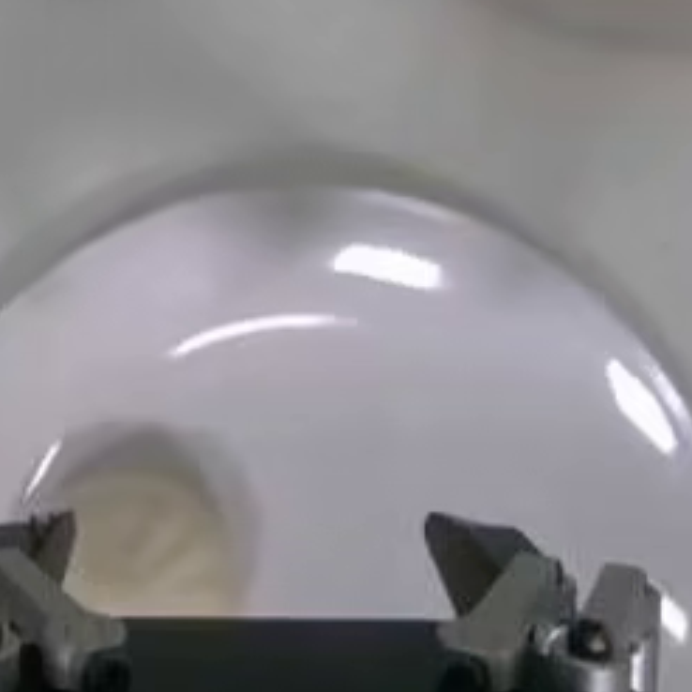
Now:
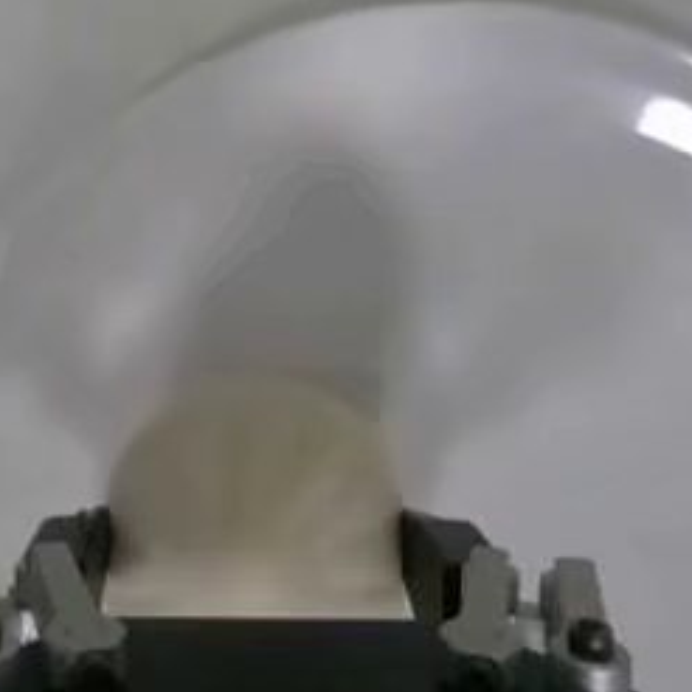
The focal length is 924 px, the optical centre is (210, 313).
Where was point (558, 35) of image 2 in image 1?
[372, 204]
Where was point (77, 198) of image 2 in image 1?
[17, 332]
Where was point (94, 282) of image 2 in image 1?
[30, 394]
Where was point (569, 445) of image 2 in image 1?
[397, 509]
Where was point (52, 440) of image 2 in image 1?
out of view
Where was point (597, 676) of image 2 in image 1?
on the gripper
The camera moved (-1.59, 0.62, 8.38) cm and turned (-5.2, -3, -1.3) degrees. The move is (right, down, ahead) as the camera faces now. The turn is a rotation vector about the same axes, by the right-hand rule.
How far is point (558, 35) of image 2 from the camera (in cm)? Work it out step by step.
Same point in image 1: (372, 204)
Lens distortion: small
With the camera's turn undone = (372, 204) rotated by (5.2, 3, 1.3) degrees = (429, 121)
Shift in x = 429 − 558 = -129 px
Pixels from centre = 429 − 210 = 219 px
Depth = (focal length × move right − pixels from centre × move ahead) / shift = (924 × (-1.59) − 219 × 8.38) / (-129) = (-1469.16 − 1835.22) / (-129) = -3304.38 / (-129) = 25.6 cm
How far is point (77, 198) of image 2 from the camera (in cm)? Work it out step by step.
Same point in image 1: (17, 332)
Lens distortion: small
With the camera's turn undone = (17, 332) rotated by (5.2, 3, 1.3) degrees = (67, 244)
Shift in y = 244 − 198 = 46 px
Pixels from centre = 244 − 313 = -69 px
Depth = (focal length × move down − pixels from centre × move ahead) / shift = (924 × 0.62 − (-69) × 8.38) / 46 = (572.88 − (-578.22)) / 46 = 1151.1 / 46 = 25.0 cm
